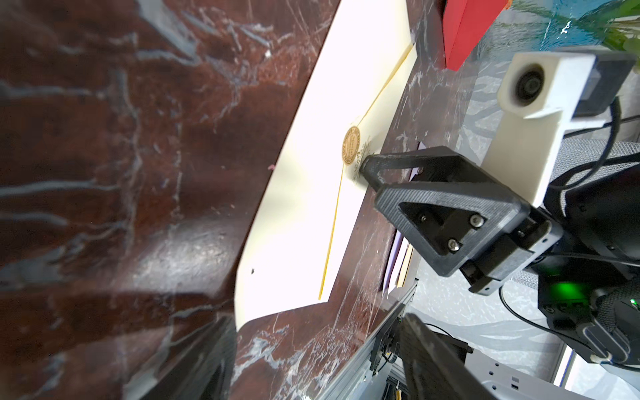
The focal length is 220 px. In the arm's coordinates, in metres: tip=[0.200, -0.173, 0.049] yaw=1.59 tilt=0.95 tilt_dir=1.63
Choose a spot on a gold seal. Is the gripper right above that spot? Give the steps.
Gold seal: at (352, 138)
Spot straight below the gripper: (258, 284)
Offset right in the picture ≈ 0.089 m
Offset up in the picture ≈ 0.055 m
Picture right, in the arm's axes = (cos(yaw), sin(yaw)) = (cos(1.59), sin(1.59)) = (-0.019, 1.000)
Picture up, in the arm's axes = (-sin(yaw), cos(yaw)) = (-1.000, -0.019)
Move = offset right * picture right + offset up * picture up = 0.089 * (-0.019, 1.000) + 0.055 * (-1.000, -0.019) = (-0.057, 0.088) m
Target = tip + move = (0.200, -0.173) + (-0.057, 0.088) = (0.143, -0.085) m
Length of the move = sqrt((-0.057)^2 + 0.088^2) = 0.105 m
Lined up (within 0.02 m)? 0.105 >= 0.02, so no
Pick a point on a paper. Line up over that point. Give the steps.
Paper: at (287, 260)
Spot straight below the gripper: (258, 284)
Offset right in the picture ≈ 0.022 m
Offset up in the picture ≈ 0.001 m
Picture right, in the arm's axes = (cos(yaw), sin(yaw)) = (cos(1.59), sin(1.59)) = (-0.019, 1.000)
Picture up, in the arm's axes = (-sin(yaw), cos(yaw)) = (-1.000, -0.019)
Move = offset right * picture right + offset up * picture up = 0.022 * (-0.019, 1.000) + 0.001 * (-1.000, -0.019) = (-0.001, 0.022) m
Target = tip + move = (0.200, -0.173) + (-0.001, 0.022) = (0.199, -0.151) m
Length of the move = sqrt((-0.001)^2 + 0.022^2) = 0.022 m
Lined up before moving (within 0.02 m)? 0.022 >= 0.02, so no
